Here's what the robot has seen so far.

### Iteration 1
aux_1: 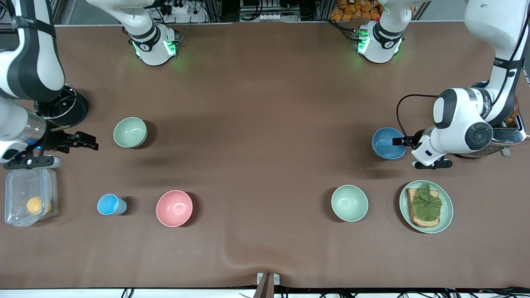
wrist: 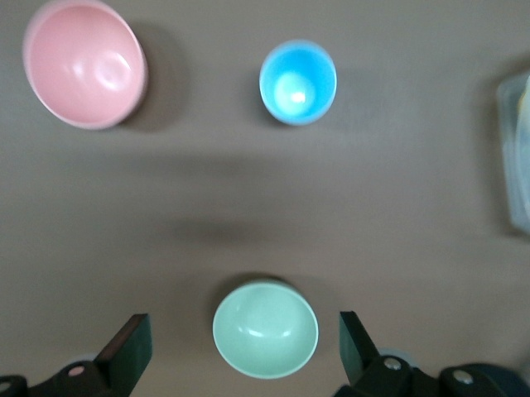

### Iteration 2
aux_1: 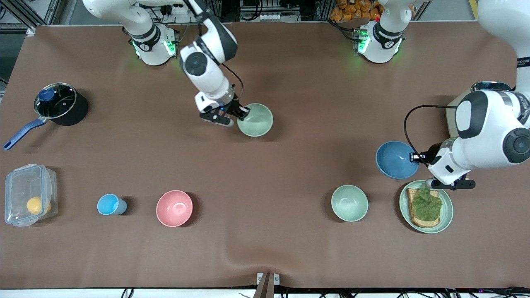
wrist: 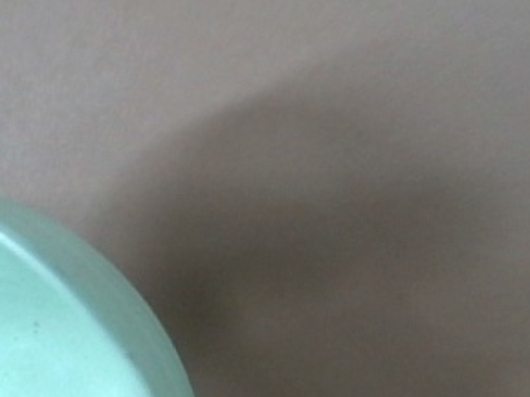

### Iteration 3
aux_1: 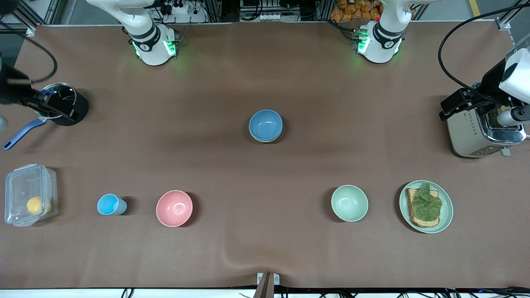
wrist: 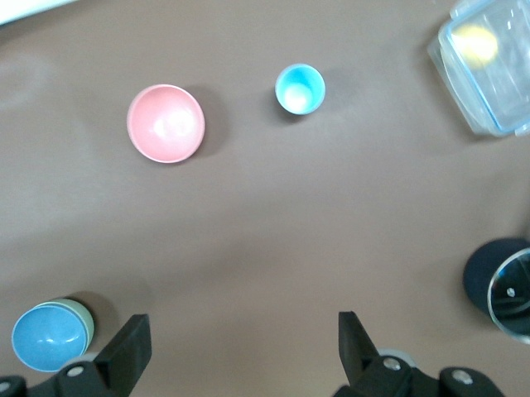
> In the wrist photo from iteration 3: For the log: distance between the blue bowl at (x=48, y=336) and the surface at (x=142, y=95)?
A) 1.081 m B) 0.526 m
B)
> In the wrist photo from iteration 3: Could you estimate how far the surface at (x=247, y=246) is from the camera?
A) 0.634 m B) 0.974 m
A)
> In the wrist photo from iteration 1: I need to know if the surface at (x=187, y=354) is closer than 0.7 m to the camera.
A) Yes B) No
A)
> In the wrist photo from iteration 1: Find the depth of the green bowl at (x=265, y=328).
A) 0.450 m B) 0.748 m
A)
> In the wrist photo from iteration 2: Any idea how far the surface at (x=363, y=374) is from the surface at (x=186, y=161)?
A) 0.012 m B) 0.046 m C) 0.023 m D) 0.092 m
D)
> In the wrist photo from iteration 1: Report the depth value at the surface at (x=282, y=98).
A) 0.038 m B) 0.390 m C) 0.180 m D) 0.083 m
B)
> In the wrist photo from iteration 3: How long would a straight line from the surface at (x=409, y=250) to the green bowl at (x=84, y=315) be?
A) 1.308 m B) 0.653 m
B)
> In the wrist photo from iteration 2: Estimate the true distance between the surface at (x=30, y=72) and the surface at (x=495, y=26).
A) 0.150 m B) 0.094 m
A)
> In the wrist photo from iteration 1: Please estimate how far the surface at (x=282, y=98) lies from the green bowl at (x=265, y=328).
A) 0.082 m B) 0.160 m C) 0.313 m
C)
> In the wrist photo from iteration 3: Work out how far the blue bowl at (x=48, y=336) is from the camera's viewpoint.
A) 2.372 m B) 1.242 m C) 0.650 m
C)
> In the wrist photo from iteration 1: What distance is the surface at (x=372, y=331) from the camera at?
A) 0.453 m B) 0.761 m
A)
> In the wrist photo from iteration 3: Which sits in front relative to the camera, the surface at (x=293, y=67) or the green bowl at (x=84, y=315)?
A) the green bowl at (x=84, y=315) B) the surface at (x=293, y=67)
B)
